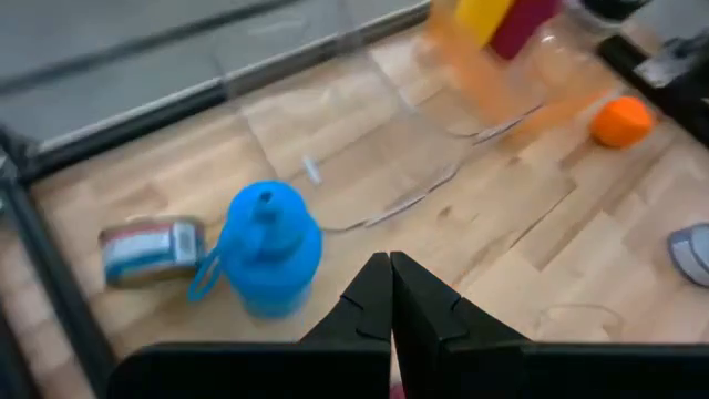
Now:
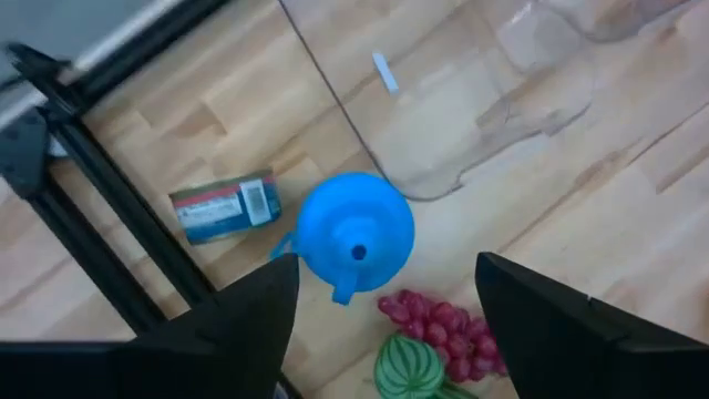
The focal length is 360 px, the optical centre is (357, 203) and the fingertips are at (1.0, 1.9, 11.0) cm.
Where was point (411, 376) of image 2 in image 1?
out of view
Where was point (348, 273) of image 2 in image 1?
[254, 228]
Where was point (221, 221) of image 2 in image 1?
[147, 253]
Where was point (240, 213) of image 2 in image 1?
[168, 248]
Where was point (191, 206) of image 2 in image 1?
[121, 238]
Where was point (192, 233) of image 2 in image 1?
[114, 265]
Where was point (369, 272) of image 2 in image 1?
[276, 234]
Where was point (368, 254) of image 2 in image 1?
[274, 198]
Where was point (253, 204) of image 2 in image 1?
[181, 242]
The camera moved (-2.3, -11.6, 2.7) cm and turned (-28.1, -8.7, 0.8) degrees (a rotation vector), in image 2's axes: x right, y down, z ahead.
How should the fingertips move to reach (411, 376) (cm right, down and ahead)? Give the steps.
Same point in image 1: out of view, so can't triangulate
Depth by eye ≈ 28.5 cm
Right of the camera = (x − centre x) × depth / focal length = (411 − 357) × 28.5 / 360 = 4.3 cm
Down from the camera = (y − centre y) × depth / focal length = (376 − 203) × 28.5 / 360 = 13.7 cm
Offset = (right, down, depth) − fingertips = (4.3, 13.7, 28.5) − (1.0, 1.9, 11.0) = (3.3, 11.8, 17.5) cm
Would closing now pinch that exact spot? no
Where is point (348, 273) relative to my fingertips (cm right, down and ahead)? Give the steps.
Same point in image 1: (254, 228)
Lens distortion: small
Without the rotation = (254, 228) rotated by (28.1, 8.7, -0.8) degrees = (305, 45)
Disparity in y = 45 − 273 = -228 px
Pixels from centre = 45 − 203 = -158 px
Depth = (focal length × move down − pixels from centre × move ahead) / disparity = (360 × (-11.6) − (-158) × 2.7) / (-228) = (-4176 − (-426.6)) / (-228) = -3749.4 / (-228) = 16.4 cm
Right of the camera = (x − centre x) × depth / focal length = (348 − 357) × 16.4 / 360 = -0.4 cm
Down from the camera = (y − centre y) × depth / focal length = (273 − 203) × 16.4 / 360 = 3.2 cm
Offset = (right, down, depth) − fingertips = (-0.4, 3.2, 16.4) − (1.0, 1.9, 11.0) = (-1.4, 1.3, 5.4) cm
Would closing now pinch that exact spot? no
